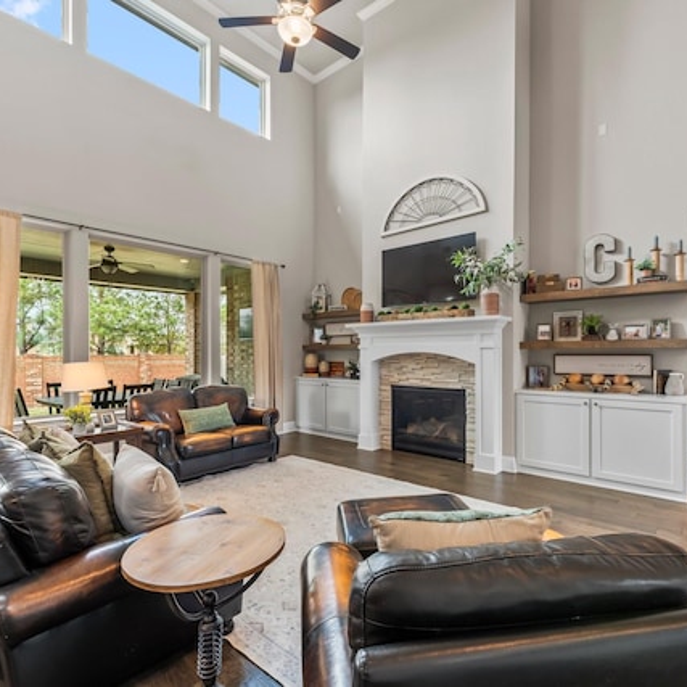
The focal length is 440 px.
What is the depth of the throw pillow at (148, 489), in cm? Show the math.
Opposite edges: (134, 446), (134, 533)
Real size ≈ 36.7 cm
Size in pixels = 533 - 446 = 87 px
Depth = focal length * real size / size in pixels = 440 * 36.7 / 87 = 185.6 cm
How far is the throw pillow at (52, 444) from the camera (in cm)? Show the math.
Opposite edges: (24, 430), (73, 452)
Real size ≈ 28.8 cm
Size in pixels = sqrt((73 - 24)^2 + (452 - 430)^2) = 54 px
Depth = focal length * real size / size in pixels = 440 * 28.8 / 54 = 234.7 cm
